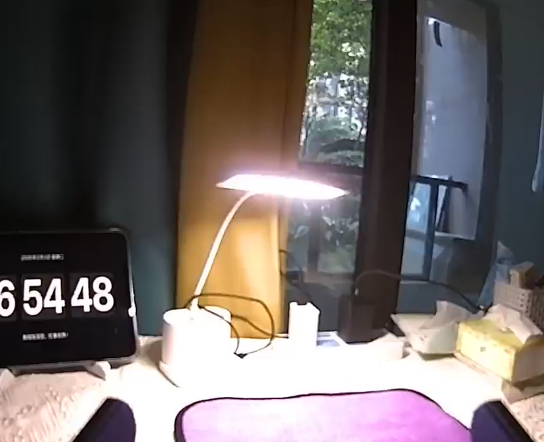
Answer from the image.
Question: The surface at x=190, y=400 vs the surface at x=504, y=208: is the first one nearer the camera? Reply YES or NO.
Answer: YES

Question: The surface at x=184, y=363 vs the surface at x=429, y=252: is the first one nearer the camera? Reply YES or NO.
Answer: YES

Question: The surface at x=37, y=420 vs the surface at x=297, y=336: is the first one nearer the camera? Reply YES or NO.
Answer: YES

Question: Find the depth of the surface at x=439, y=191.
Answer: 246.0 centimetres

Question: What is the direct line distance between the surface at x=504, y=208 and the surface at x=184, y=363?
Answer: 230.5 centimetres

